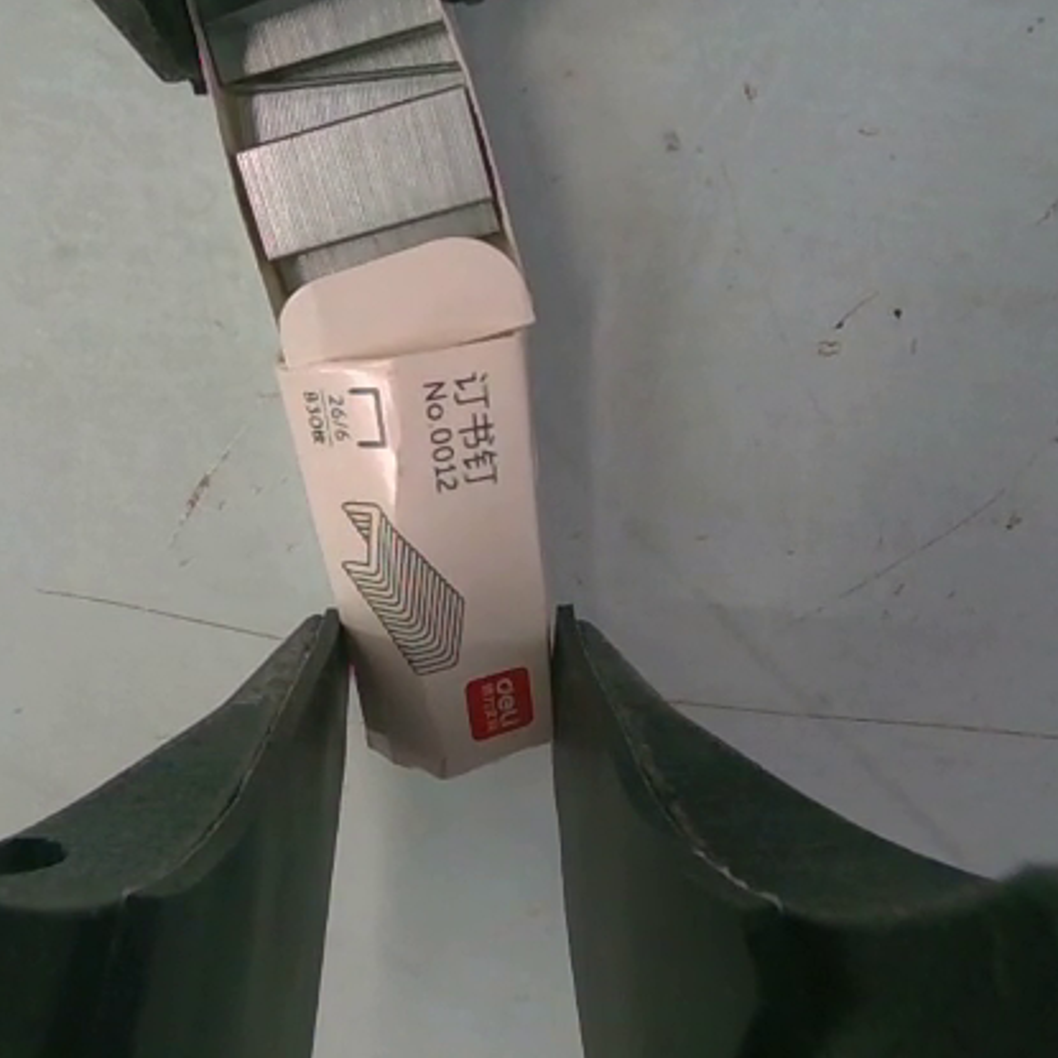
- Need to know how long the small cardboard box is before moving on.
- 0.064 m
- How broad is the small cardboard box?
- 0.026 m
